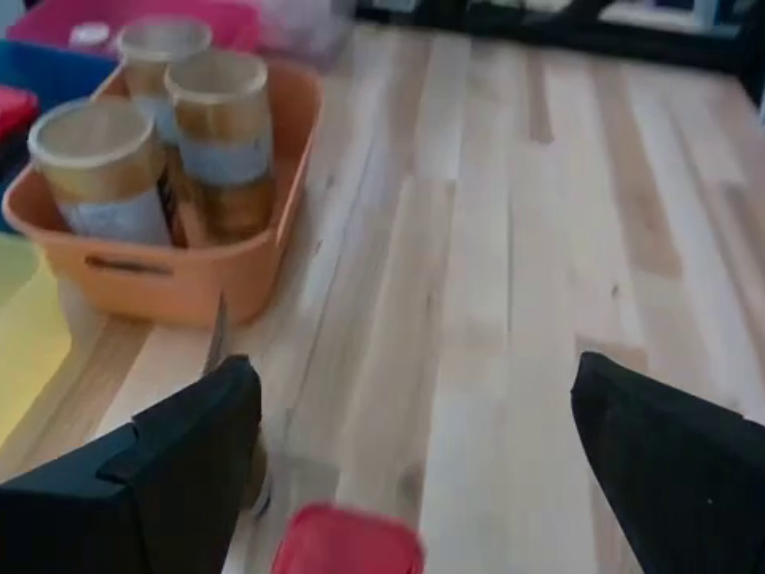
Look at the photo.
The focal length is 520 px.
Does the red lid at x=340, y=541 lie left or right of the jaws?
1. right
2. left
2.

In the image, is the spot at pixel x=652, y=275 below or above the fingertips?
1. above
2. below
1.

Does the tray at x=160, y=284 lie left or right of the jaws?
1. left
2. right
1.

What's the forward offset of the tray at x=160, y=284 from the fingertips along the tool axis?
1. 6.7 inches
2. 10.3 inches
1.

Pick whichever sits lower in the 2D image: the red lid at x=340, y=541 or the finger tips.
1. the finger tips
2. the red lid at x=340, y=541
2.

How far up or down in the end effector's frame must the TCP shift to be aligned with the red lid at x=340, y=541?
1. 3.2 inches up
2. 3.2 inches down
2.

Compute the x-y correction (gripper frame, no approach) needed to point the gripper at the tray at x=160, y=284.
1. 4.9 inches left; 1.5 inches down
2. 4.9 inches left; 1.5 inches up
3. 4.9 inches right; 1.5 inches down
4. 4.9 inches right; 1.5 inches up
1.

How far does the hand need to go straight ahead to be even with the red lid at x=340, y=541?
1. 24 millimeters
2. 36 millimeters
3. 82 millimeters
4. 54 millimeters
2.

